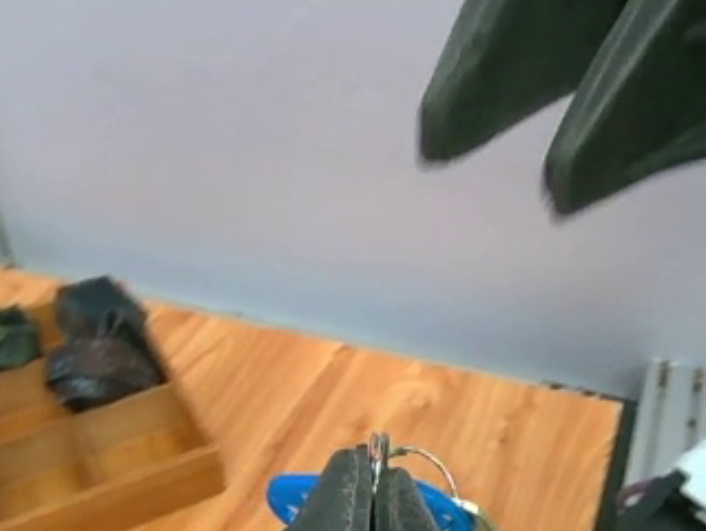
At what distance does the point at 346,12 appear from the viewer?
0.723 m

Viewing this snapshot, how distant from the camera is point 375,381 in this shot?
76.9 cm

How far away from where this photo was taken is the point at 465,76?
0.162m

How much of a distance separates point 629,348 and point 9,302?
616mm

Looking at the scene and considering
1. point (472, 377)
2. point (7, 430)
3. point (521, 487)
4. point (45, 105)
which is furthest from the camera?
point (45, 105)

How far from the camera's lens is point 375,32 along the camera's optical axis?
2.367 feet

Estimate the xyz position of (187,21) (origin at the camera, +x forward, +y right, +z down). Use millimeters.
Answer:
(780, -143, -209)

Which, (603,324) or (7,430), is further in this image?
(603,324)

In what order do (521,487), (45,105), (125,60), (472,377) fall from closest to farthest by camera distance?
(521,487) < (472,377) < (125,60) < (45,105)

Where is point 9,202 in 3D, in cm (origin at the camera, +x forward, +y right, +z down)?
(97.0, -37.6, -6.7)

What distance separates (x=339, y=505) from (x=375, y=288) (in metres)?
0.737

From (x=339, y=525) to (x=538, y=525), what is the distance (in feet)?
1.843

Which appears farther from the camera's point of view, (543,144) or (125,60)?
(125,60)

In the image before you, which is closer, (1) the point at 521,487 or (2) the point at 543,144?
(1) the point at 521,487

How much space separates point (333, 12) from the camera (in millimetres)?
727

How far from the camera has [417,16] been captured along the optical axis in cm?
70.2

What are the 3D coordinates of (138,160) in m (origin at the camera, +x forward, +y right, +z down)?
(0.877, -0.211, -0.102)

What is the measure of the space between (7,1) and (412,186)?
1.357 feet

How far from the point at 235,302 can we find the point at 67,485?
1.011ft

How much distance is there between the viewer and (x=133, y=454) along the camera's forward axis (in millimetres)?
691

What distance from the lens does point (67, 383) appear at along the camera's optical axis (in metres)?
0.662

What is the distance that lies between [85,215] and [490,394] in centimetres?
47.7

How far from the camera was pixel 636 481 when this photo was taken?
2.162 feet
